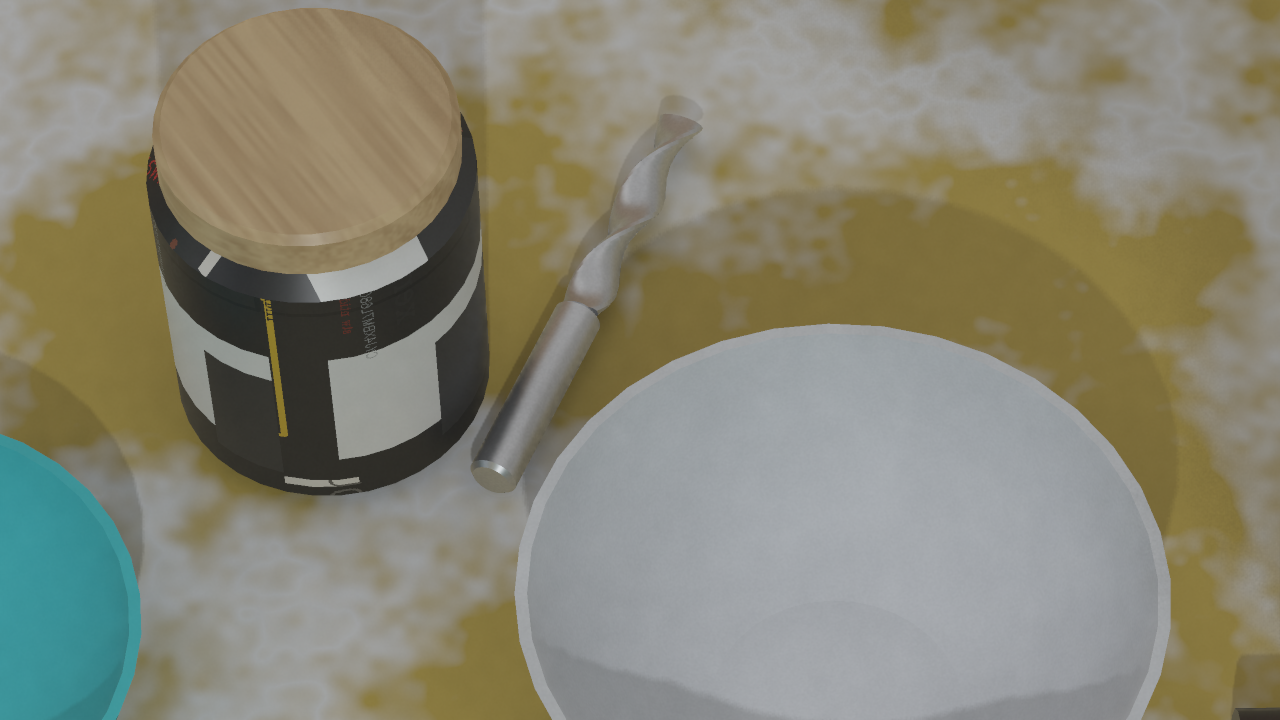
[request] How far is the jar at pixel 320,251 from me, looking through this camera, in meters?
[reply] 1.052 meters
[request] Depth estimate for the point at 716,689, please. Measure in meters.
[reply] 1.095 meters
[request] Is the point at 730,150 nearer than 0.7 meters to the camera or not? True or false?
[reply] false
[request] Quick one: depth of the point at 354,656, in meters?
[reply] 1.107 meters
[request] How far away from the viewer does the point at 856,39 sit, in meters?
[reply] 1.225 meters
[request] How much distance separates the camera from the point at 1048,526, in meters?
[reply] 1.092 meters
